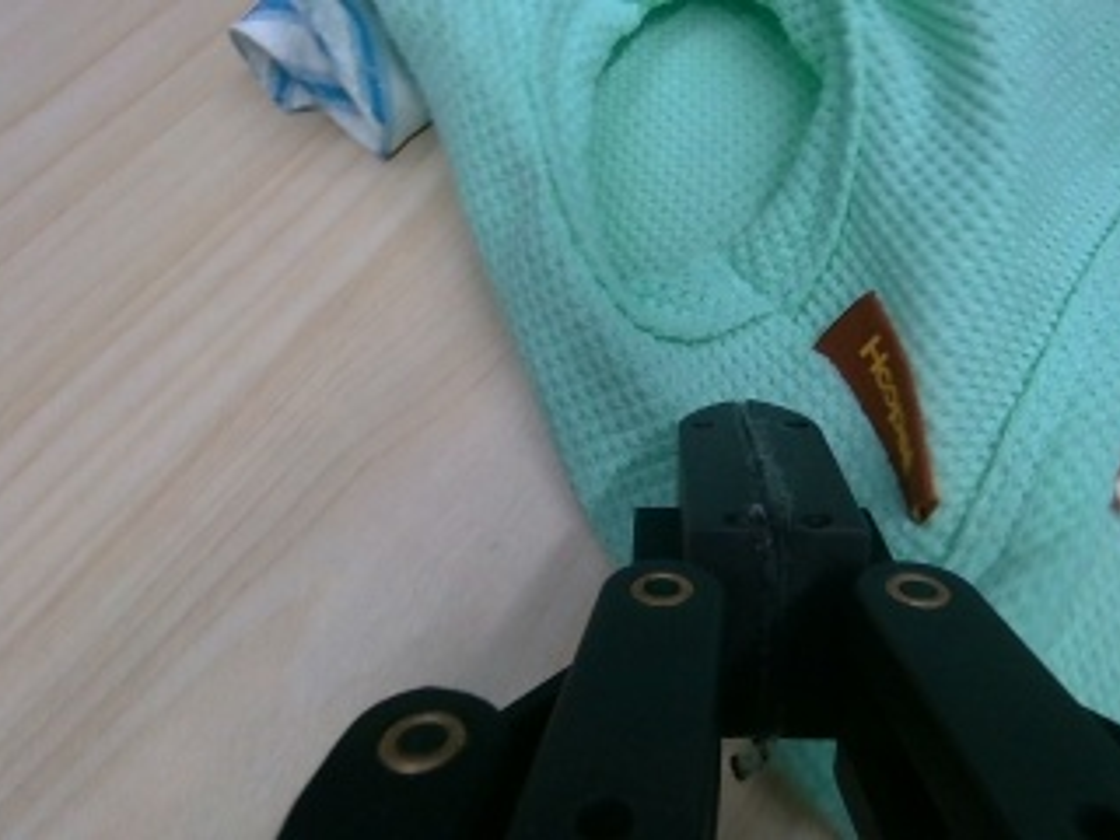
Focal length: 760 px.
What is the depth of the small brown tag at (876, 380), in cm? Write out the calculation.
Real span ≈ 2.7 cm
Edge pixels: (844, 316), (936, 501)
Span in pixels = √((936 - 844)² + (501 - 316)²) = 207 px
Depth = focal length × real span / span in pixels = 760 × 2.7 / 207 = 9.9 cm
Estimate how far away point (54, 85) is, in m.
0.148
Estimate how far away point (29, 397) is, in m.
0.126
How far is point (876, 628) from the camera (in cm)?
6.6
